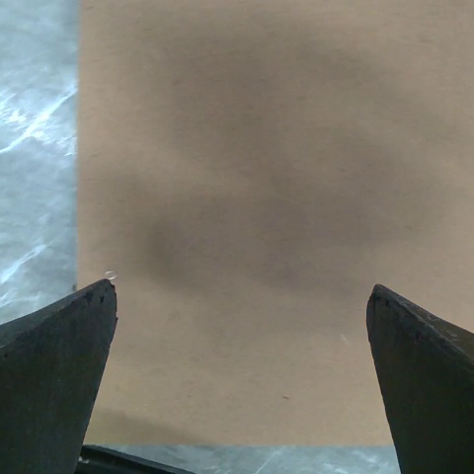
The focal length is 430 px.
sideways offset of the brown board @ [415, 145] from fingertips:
7.0 centimeters right
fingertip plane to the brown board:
6.1 centimeters
